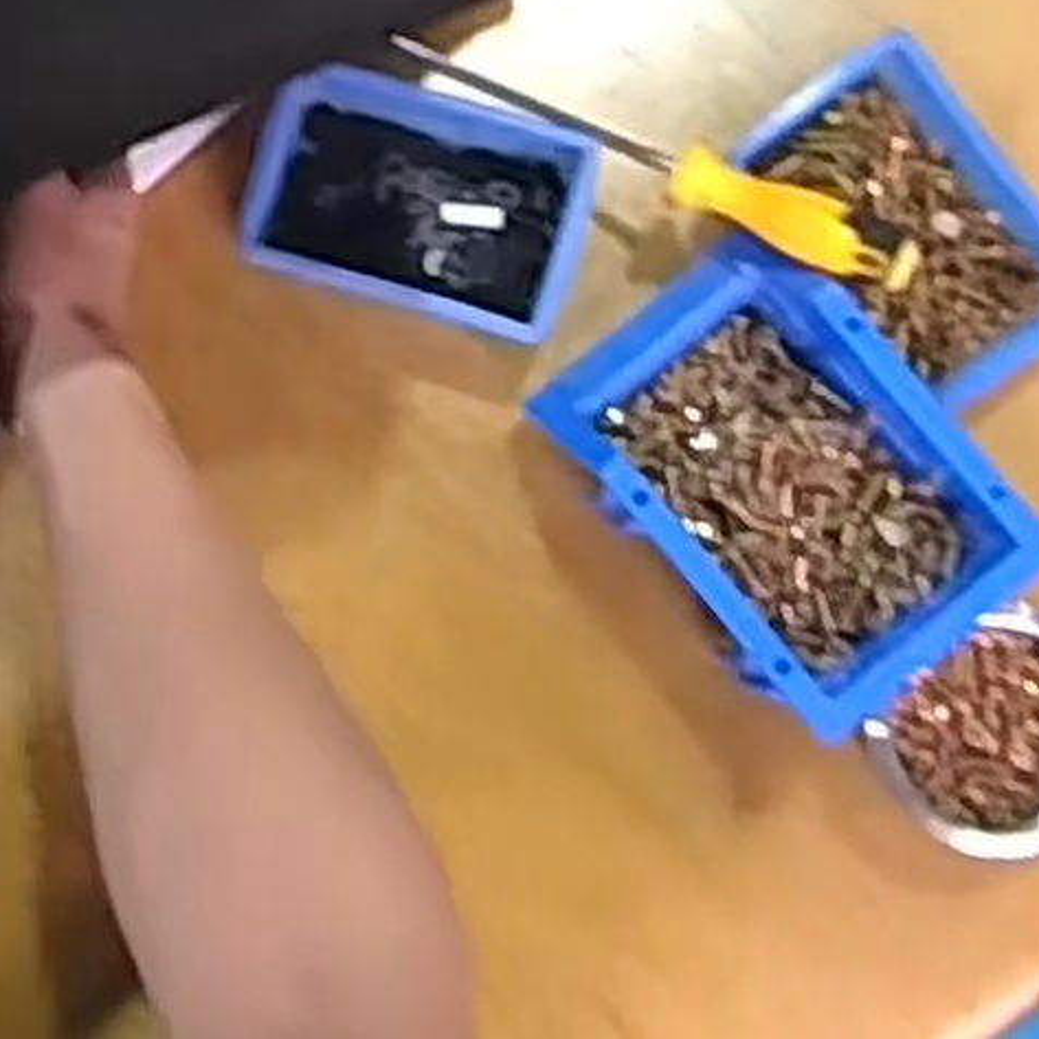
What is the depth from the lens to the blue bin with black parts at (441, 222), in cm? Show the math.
Edge pixels: (255, 148), (583, 247)
Physical size across the line of sight ~ 15.1 cm
Size in the image = sqrt((583 - 255)**2 + (247 - 148)**2) = 343 px
Focal length ~ 1750 px
Distance = focal length * physical size / size in the image = 1750 * 15.1 / 343 = 77.0 cm
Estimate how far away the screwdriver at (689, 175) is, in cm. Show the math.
Edge pixels: (390, 43), (920, 253)
Physical size across the line of sight ~ 24.7 cm
Size in the image = sqrt((920 - 390)**2 + (253 - 43)**2) = 570 px
Distance = focal length * physical size / size in the image = 1750 * 24.7 / 570 = 75.8 cm
